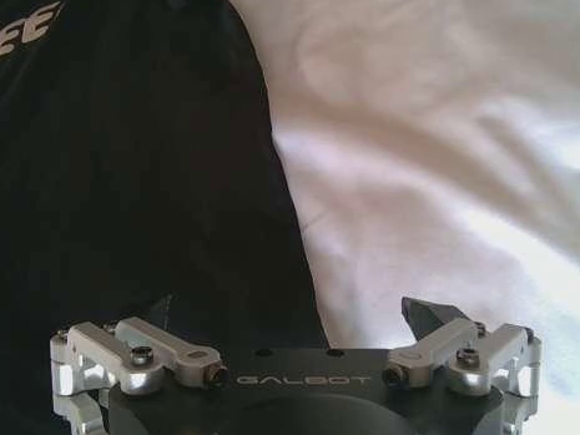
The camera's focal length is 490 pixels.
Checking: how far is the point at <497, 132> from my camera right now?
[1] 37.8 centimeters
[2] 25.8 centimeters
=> 2
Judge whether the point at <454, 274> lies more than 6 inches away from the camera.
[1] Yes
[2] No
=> 1
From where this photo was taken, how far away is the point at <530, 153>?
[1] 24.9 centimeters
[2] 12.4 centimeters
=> 1
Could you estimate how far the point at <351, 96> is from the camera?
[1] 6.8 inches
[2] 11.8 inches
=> 2
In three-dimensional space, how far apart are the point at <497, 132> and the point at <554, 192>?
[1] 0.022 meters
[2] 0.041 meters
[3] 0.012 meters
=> 2
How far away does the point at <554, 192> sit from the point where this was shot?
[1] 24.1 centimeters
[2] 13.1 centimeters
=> 1
